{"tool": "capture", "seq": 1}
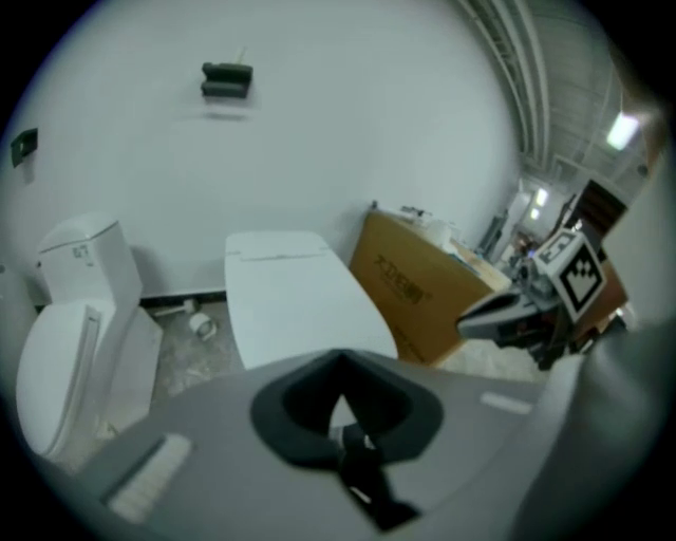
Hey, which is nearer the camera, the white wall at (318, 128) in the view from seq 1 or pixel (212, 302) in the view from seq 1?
The white wall at (318, 128) in the view from seq 1.

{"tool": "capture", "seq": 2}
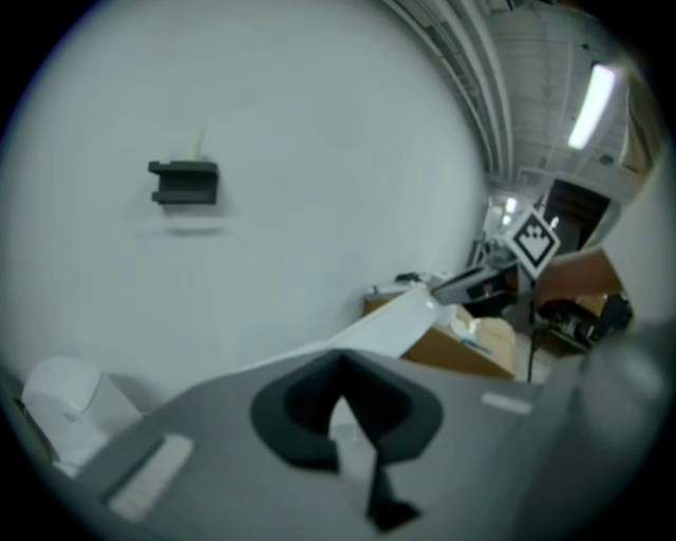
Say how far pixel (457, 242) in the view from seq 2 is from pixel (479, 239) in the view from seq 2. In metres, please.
1.401 m.

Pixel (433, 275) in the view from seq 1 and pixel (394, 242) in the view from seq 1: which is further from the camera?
Pixel (394, 242) in the view from seq 1.

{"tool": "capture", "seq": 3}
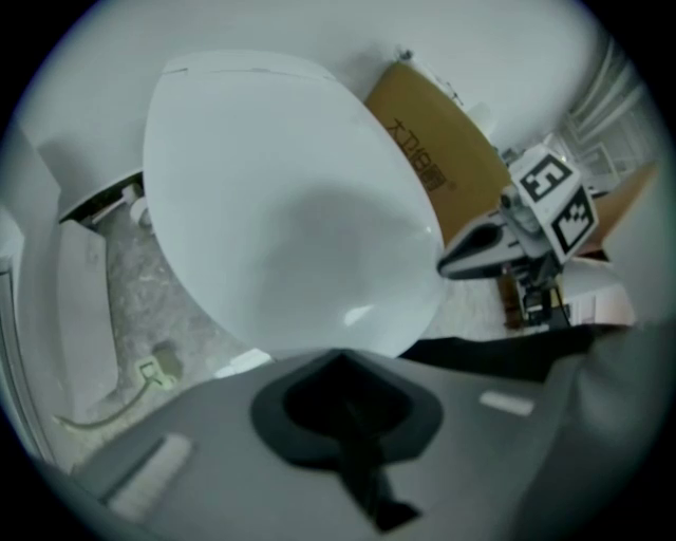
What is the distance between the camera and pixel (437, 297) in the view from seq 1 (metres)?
0.597 m.

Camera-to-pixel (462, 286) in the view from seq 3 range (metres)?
1.268 m.

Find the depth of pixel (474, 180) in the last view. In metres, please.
0.376 m.

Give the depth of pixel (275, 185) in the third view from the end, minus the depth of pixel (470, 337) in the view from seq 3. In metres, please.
-0.569 m.

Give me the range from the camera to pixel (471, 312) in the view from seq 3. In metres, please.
1.286 m.

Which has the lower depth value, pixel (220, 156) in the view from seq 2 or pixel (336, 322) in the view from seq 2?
Pixel (220, 156) in the view from seq 2.

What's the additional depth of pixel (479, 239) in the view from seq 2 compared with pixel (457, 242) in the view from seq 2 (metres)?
0.704 m.

